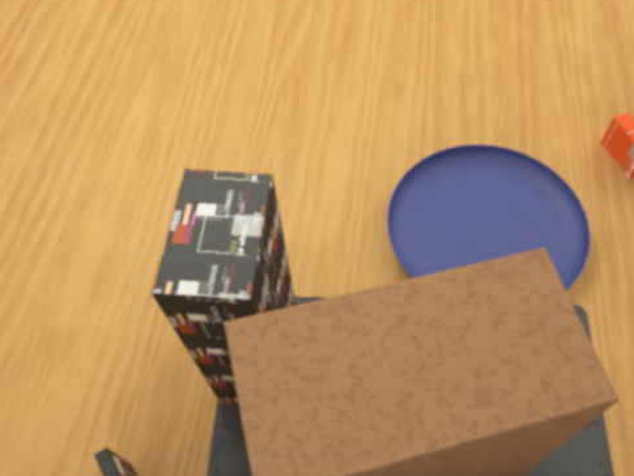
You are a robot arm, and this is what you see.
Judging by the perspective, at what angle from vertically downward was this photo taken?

33°.

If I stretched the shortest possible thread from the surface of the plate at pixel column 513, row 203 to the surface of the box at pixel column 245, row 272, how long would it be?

0.11 metres.

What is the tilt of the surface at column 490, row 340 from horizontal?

0°.

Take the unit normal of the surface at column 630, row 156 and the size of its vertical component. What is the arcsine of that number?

0°.

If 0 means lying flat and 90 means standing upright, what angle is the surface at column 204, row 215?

0°.

